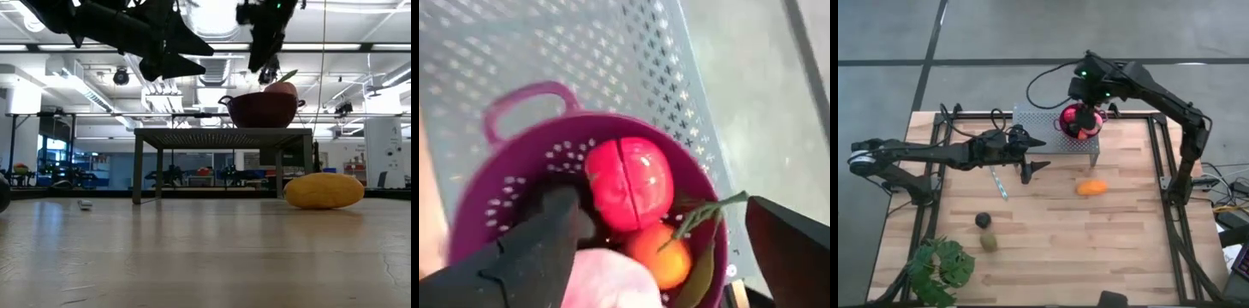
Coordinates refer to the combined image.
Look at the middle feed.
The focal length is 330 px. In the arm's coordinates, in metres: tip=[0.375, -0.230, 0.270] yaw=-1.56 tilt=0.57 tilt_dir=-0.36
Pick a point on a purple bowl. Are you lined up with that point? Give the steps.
Purple bowl: at (501, 197)
Where the gripper would land: (630, 214)
Error right in the image ~ -0.069 m
Error up in the image ~ 0.009 m
Image right, in the arm's axes = (cos(yaw), sin(yaw)) = (cos(-1.56), sin(-1.56)) = (0.011, -1.000)
Image up, in the arm's axes = (-sin(yaw), cos(yaw)) = (1.000, 0.011)
Move = error right * image right + error up * image up = -0.069 * (0.011, -1.000) + 0.009 * (1.000, 0.011) = (0.008, 0.069) m
Target = tip + move = (0.375, -0.230) + (0.008, 0.069) = (0.383, -0.161) m
Distance to move = sqrt(0.008**2 + 0.069**2) = 0.069 m
Lined up (within 0.02 m)? 0.069 >= 0.02, so no
